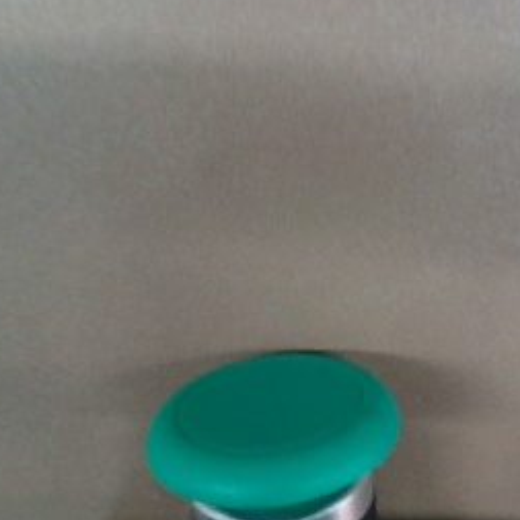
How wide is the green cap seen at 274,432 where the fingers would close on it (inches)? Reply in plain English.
The width of the green cap seen at 274,432 is 1.4in.
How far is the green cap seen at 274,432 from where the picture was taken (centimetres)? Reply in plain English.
In this image, the depth of the green cap seen at 274,432 is roughly 11.4cm.
